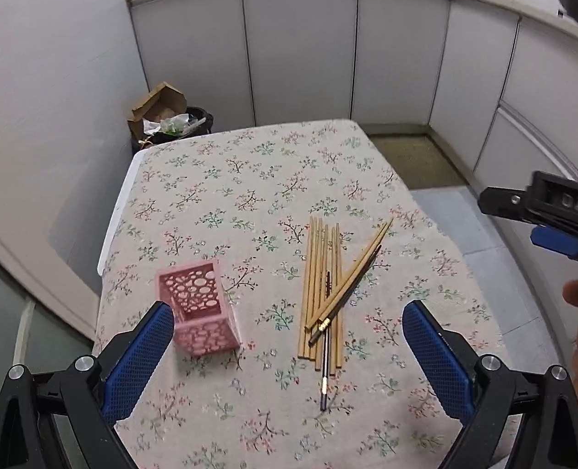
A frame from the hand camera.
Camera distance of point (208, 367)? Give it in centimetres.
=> 32.3 centimeters
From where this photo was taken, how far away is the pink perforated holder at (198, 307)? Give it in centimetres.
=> 35.0 centimeters
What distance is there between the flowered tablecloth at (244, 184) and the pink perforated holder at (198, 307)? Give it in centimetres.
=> 27.8 centimeters
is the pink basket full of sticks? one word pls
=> No
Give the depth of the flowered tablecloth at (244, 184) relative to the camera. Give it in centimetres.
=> 54.6 centimeters
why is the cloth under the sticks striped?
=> It's floral, not striped.
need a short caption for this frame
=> Thin sticks and pink basket on floral cloth
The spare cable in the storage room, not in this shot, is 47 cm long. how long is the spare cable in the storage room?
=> The spare cable is 47 cm long.
